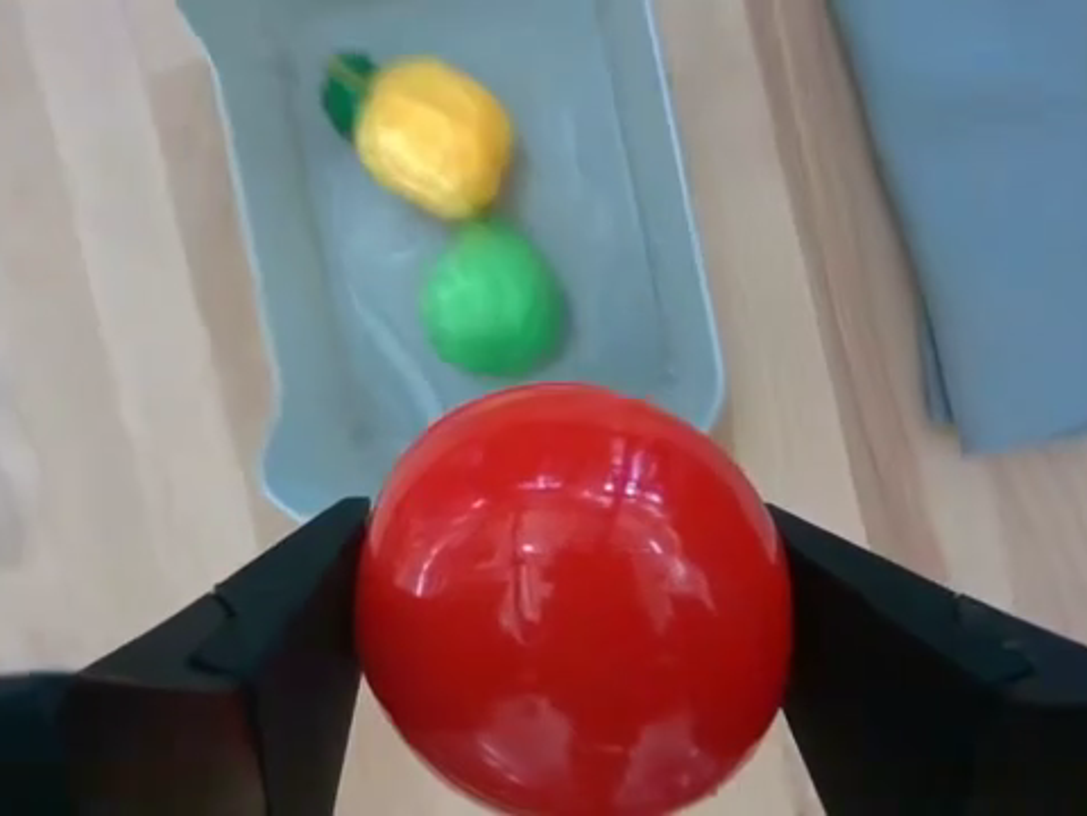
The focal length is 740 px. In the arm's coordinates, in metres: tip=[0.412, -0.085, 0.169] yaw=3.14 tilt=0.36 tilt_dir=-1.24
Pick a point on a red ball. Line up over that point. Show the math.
Red ball: at (567, 595)
Going straight down, the gripper lands at: (574, 543)
Gap right in the image ~ 0.001 m
Gap up in the image ~ 0.001 m
Image right, in the arm's axes = (cos(yaw), sin(yaw)) = (cos(3.14), sin(3.14)) = (-1.000, 0.002)
Image up, in the arm's axes = (-sin(yaw), cos(yaw)) = (-0.002, -1.000)
Move = gap right * image right + gap up * image up = 0.001 * (-1.000, 0.002) + 0.001 * (-0.002, -1.000) = (-0.001, -0.001) m
Target = tip + move = (0.412, -0.085) + (-0.001, -0.001) = (0.411, -0.086) m
Length of the move = sqrt((-0.001)**2 + (-0.001)**2) = 0.001 m
Already lined up (within 0.02 m)? 0.001 < 0.02, so yes
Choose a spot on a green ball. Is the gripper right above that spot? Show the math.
Green ball: at (490, 300)
Going straight down, the gripper lands at: (574, 543)
Gap right in the image ~ -0.031 m
Gap up in the image ~ 0.055 m
Image right, in the arm's axes = (cos(yaw), sin(yaw)) = (cos(3.14), sin(3.14)) = (-1.000, 0.002)
Image up, in the arm's axes = (-sin(yaw), cos(yaw)) = (-0.002, -1.000)
Move = gap right * image right + gap up * image up = -0.031 * (-1.000, 0.002) + 0.055 * (-0.002, -1.000) = (0.031, -0.055) m
Target = tip + move = (0.412, -0.085) + (0.031, -0.055) = (0.443, -0.140) m
Length of the move = sqrt(0.031**2 + (-0.055)**2) = 0.063 m
Lined up (within 0.02 m)? 0.063 >= 0.02, so no
